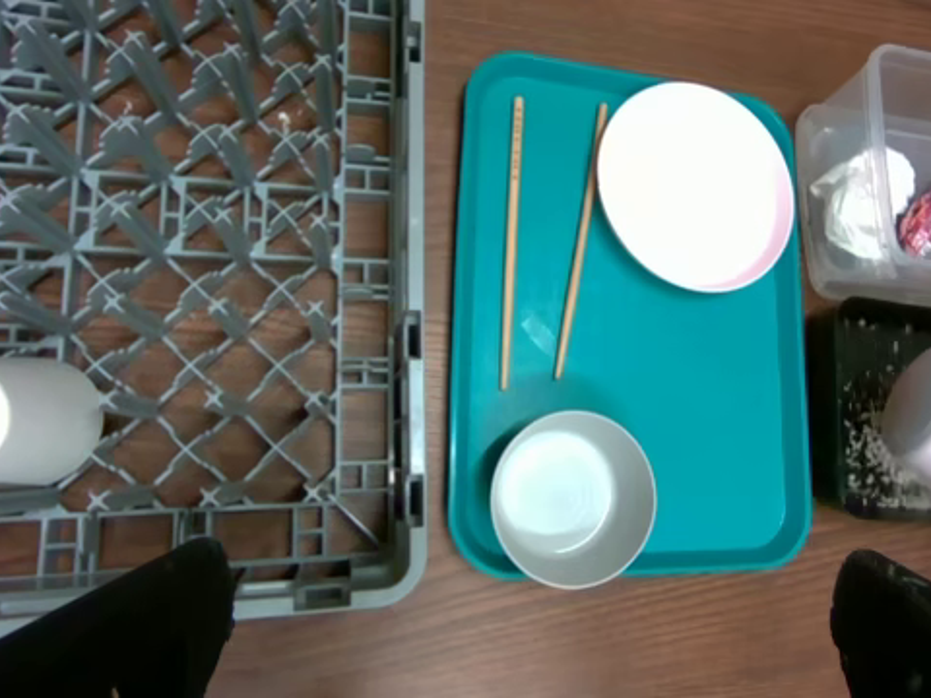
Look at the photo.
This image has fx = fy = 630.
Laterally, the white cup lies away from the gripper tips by 253 millimetres left.
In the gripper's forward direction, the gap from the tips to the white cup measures 179 millimetres.
